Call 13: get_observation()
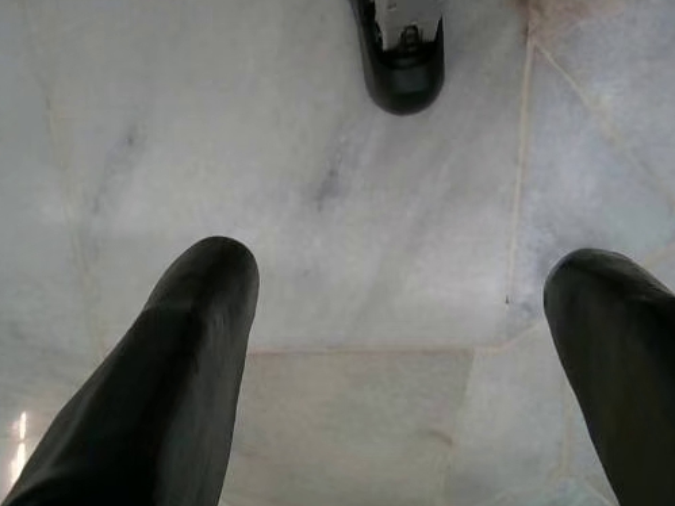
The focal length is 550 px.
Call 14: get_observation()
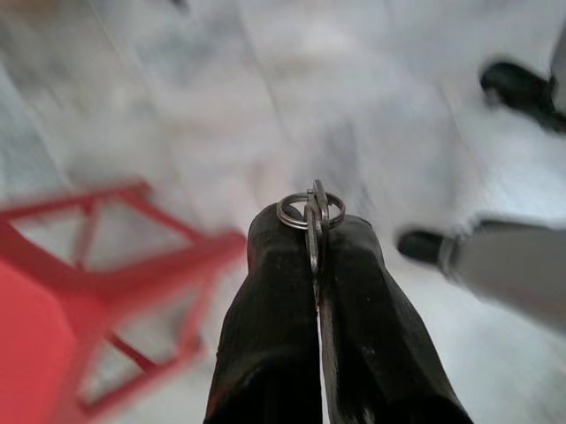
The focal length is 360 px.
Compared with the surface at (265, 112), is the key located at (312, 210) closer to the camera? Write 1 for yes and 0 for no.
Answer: 1
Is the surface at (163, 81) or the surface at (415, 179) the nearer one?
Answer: The surface at (415, 179).
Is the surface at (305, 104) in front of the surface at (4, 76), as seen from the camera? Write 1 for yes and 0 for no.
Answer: 1
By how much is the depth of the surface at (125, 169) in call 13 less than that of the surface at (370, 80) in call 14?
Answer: 14.2 cm.
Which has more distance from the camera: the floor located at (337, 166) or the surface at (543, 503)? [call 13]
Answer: The surface at (543, 503).
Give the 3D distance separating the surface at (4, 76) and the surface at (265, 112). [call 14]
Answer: 73.2 cm.
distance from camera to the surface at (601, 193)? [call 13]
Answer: 53.4 cm.
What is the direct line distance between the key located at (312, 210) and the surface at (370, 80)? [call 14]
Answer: 68.1 cm.
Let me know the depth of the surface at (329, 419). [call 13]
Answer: 62.3 cm.
